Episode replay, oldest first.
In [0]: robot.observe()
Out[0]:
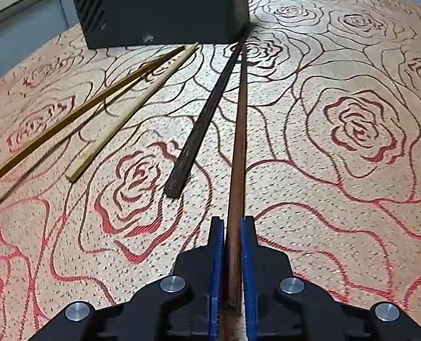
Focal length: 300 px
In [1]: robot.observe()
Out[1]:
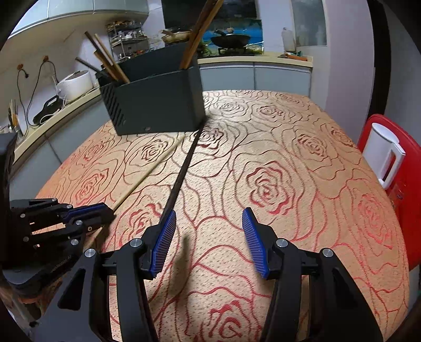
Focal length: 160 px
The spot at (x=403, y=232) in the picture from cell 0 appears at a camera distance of 12 cm.
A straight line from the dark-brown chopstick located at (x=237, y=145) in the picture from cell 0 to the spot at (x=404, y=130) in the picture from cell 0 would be 11 cm long.
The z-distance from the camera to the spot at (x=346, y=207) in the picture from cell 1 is 13 cm.
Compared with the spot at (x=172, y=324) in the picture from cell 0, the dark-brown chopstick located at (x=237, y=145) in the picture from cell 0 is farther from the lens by 11 cm.
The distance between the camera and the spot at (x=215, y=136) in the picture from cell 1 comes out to 26 cm.
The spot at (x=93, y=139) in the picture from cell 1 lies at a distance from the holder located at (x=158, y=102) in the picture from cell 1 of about 25 cm.
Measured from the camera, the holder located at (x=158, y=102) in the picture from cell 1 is 26 cm away.
